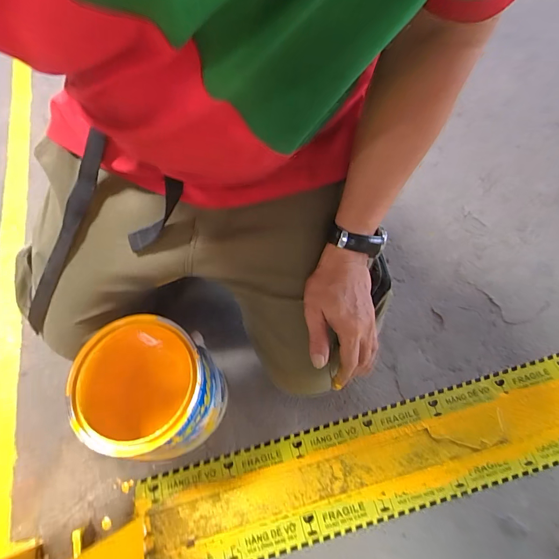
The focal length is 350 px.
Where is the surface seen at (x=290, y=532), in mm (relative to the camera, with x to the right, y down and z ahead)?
(16, 365, 504)

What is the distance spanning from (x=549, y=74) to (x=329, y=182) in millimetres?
860

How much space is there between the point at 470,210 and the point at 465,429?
16.06 inches

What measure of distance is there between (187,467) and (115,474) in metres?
0.110

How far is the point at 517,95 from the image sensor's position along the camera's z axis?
865 millimetres

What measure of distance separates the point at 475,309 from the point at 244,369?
1.404ft

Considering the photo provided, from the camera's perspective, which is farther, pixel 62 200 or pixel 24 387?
pixel 24 387

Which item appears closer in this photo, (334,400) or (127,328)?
(127,328)

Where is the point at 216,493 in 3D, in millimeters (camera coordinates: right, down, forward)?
(-94, 321, 524)

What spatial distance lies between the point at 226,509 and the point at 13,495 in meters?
0.332

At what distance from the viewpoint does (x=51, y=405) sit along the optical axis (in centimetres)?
58.2

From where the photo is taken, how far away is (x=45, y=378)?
1.957 ft

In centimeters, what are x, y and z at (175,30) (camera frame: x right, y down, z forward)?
(-5.7, -13.6, 19.5)

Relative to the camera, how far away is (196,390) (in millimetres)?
413

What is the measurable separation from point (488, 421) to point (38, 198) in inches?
38.33

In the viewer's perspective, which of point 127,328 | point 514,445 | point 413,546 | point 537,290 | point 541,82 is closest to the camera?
point 127,328

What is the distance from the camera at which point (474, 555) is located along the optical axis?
1.602ft

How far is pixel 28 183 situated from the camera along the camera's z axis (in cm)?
78.8

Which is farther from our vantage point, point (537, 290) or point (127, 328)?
point (537, 290)

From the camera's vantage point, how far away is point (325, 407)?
0.572 metres

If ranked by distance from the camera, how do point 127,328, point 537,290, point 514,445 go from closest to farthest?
1. point 127,328
2. point 514,445
3. point 537,290

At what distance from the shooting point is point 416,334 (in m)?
0.627

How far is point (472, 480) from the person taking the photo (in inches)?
20.95
